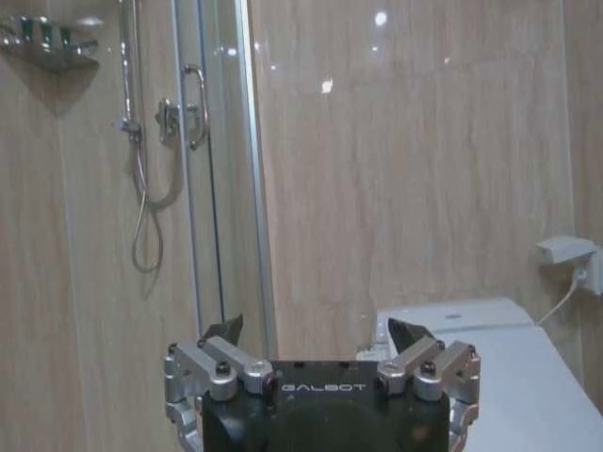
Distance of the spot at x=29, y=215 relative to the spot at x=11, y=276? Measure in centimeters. around 17.9 cm
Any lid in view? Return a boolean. true
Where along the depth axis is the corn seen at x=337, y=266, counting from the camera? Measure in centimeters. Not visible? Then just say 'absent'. absent
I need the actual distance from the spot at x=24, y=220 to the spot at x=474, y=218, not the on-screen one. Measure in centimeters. around 164.3 cm
